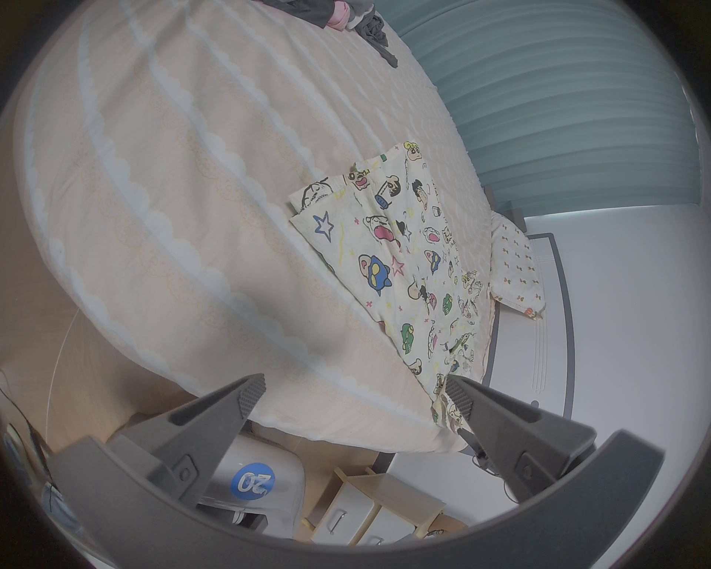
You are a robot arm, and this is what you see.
Depth estimate for the surface at <447, 311>, please.
Approximately 16 in.
Depth estimate for the surface at <284, 311>, please.
Approximately 6 in.
Depth estimate for the surface at <425, 340>, please.
Approximately 12 in.
